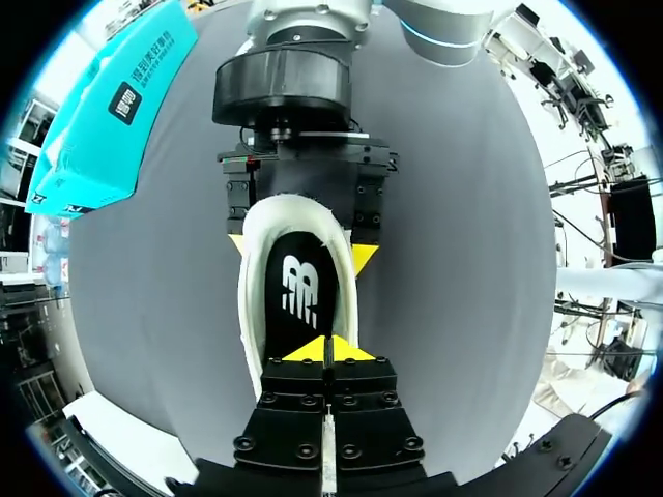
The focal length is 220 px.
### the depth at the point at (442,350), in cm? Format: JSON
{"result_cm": 21.6}

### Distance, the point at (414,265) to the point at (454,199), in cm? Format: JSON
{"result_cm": 9.5}

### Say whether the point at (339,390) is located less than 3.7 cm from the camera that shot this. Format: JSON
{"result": false}

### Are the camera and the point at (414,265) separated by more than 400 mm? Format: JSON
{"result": false}

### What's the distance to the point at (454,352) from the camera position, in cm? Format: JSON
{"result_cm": 21.6}

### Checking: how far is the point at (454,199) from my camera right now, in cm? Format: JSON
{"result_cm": 22.2}

